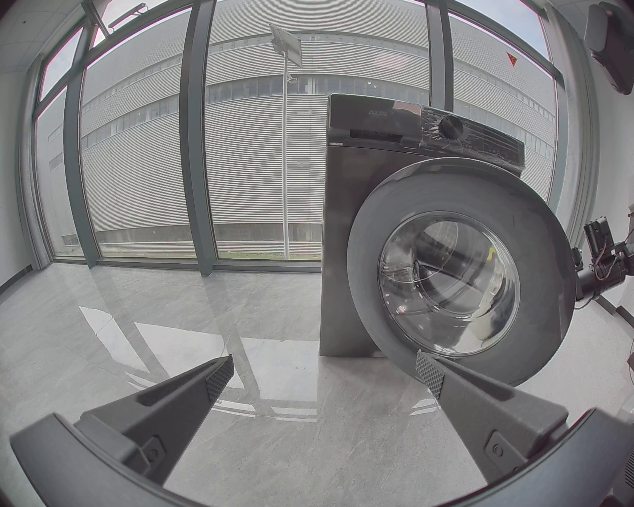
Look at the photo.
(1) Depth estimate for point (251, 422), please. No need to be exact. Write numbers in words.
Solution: Forty-six centimetres.
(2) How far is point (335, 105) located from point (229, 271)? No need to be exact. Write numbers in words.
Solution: One hundred twenty-three centimetres.
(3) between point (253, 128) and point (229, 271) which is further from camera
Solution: Point (229, 271).
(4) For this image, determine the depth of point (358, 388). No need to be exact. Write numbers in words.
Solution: Fifty-eight centimetres.
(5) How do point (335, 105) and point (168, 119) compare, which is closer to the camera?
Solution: Point (335, 105).
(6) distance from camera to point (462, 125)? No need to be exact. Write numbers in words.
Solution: Thirty-five centimetres.
